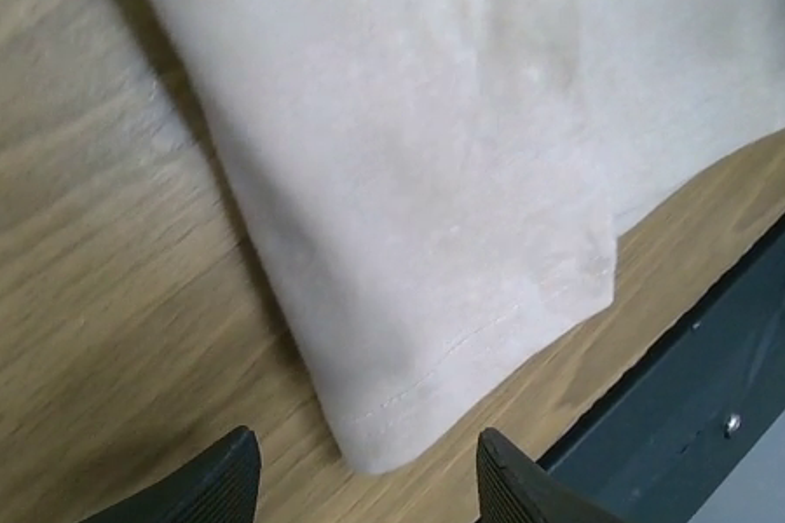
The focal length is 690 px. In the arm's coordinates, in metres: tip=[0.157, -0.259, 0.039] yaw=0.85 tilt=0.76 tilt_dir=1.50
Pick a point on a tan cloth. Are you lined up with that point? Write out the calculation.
Tan cloth: pixel (447, 110)
Spot straight below the gripper: (300, 394)
Offset right in the picture ≈ 0.040 m
Offset up in the picture ≈ 0.064 m
Picture right, in the arm's axes = (cos(yaw), sin(yaw)) = (cos(0.85), sin(0.85)) = (0.660, 0.751)
Picture up, in the arm's axes = (-sin(yaw), cos(yaw)) = (-0.751, 0.660)
Move = offset right · picture right + offset up · picture up = 0.040 · (0.660, 0.751) + 0.064 · (-0.751, 0.660) = (-0.022, 0.072) m
New position = tip + move = (0.157, -0.259) + (-0.022, 0.072) = (0.135, -0.187) m
Distance to move = √((-0.022)² + 0.072²) = 0.075 m
Lined up (within 0.02 m)? 0.075 ≥ 0.02, so no
